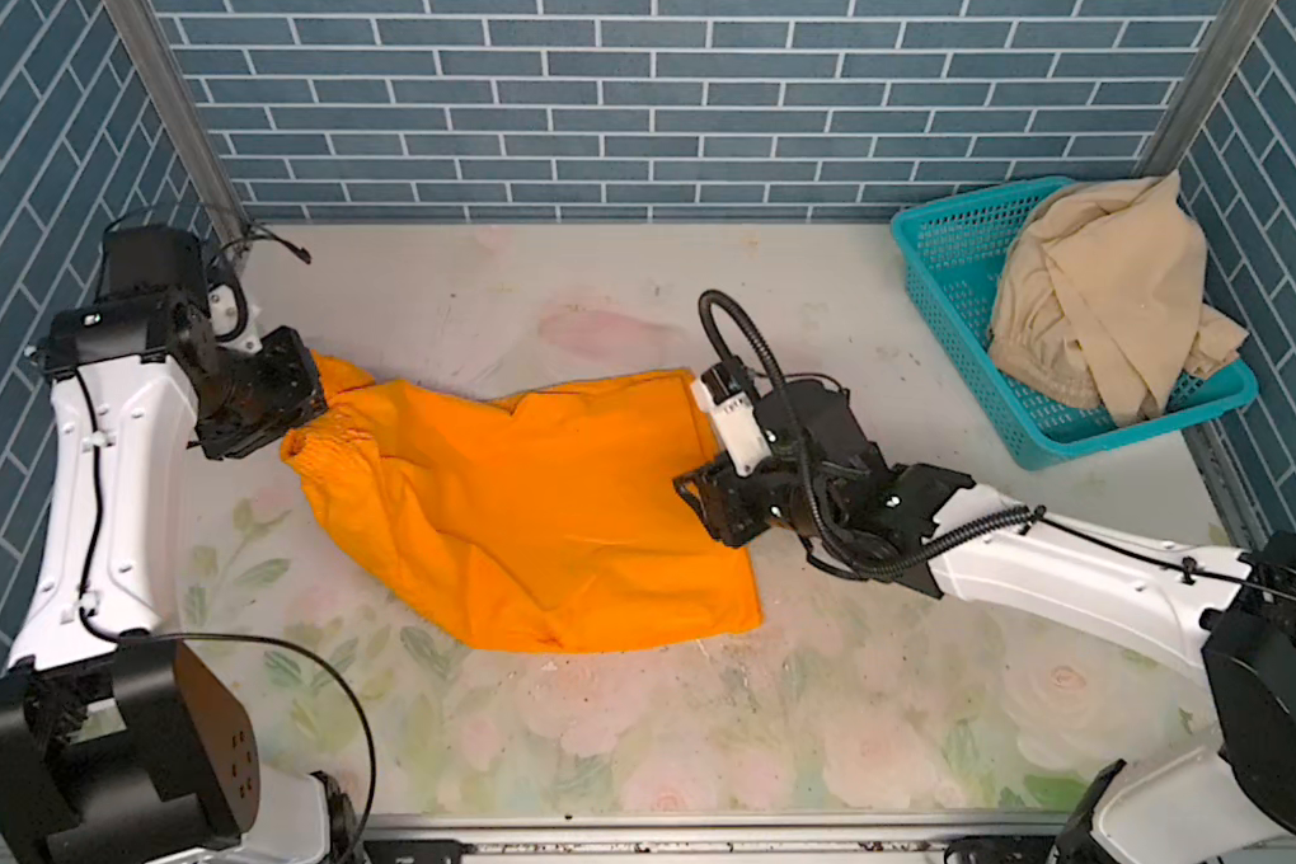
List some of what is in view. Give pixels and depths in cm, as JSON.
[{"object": "teal plastic basket", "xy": [952, 248], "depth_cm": 116.7}, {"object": "beige shorts", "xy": [1102, 289], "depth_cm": 102.3}]
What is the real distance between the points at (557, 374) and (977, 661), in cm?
53.7
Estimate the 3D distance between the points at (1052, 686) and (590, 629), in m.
0.43
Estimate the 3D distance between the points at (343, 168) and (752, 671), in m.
0.80
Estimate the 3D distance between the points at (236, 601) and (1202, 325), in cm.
101.8
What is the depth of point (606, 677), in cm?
86.8
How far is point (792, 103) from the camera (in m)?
1.14
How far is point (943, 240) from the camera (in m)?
1.16
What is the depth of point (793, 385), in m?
0.70
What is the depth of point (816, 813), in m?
0.80
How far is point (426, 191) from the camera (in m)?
1.26
